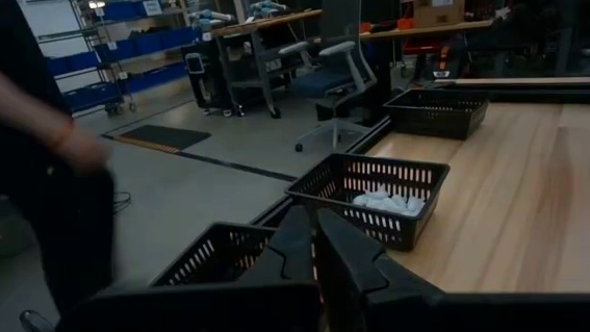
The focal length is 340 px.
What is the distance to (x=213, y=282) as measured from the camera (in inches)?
12.90

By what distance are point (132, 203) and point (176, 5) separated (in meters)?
4.011

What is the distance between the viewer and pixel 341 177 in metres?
0.441

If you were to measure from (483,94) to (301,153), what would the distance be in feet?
6.998

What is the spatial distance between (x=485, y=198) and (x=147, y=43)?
18.411 feet

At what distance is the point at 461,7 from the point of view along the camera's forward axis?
2370mm

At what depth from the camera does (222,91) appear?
4031mm

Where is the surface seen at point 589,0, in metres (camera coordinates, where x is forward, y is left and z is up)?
(0.534, -0.473, 0.266)

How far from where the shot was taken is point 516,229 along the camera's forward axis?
0.329 m

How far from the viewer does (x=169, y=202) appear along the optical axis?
2329 millimetres

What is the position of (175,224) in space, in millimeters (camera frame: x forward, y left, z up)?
(2053, 728, -355)

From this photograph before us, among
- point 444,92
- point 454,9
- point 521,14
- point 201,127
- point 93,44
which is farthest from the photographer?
point 93,44

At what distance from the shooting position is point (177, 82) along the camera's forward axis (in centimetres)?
540.3

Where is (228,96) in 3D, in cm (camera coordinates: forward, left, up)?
(403.8, 79.5, 83.1)

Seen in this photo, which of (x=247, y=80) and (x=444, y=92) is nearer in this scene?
(x=444, y=92)

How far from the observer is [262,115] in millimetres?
3860

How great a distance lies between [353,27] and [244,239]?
2399mm

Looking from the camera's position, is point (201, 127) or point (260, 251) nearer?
point (260, 251)

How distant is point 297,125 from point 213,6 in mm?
2840

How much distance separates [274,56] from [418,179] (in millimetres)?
3268

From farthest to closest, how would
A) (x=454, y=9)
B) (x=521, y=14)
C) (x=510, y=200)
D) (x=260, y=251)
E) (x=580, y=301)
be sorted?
1. (x=454, y=9)
2. (x=521, y=14)
3. (x=510, y=200)
4. (x=260, y=251)
5. (x=580, y=301)

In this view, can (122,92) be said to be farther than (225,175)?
Yes

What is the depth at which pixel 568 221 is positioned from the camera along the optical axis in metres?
0.326
